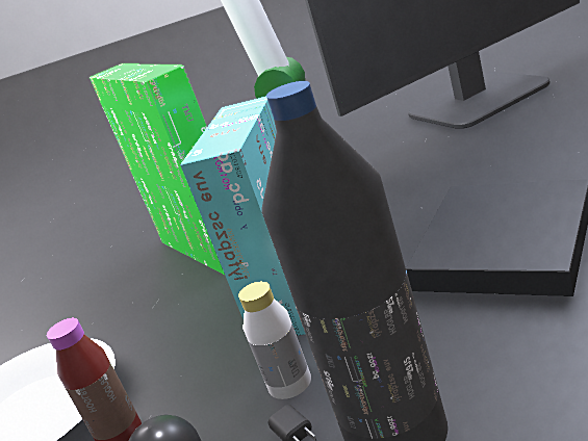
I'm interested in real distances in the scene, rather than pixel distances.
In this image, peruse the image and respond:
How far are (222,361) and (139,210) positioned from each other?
55.3cm

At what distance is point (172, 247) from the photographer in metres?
1.026

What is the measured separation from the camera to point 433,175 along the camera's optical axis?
0.978m

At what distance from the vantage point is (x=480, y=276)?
0.683 metres

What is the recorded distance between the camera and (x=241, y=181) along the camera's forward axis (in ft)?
2.122

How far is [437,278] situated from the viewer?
2.328ft

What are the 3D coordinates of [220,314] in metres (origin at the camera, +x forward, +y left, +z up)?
(0.817, 0.090, -0.115)

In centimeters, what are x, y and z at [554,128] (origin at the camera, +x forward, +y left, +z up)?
(99.5, -39.9, 14.1)

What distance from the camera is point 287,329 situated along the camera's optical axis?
0.623 m

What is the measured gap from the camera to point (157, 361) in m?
0.769

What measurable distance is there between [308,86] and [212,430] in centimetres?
36.7

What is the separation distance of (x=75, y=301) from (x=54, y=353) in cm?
15.4

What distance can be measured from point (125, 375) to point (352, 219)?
44.0cm

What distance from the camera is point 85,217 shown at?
4.157ft

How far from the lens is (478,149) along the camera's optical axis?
101.1cm

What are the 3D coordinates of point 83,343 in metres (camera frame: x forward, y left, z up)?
(0.623, 0.195, -0.114)
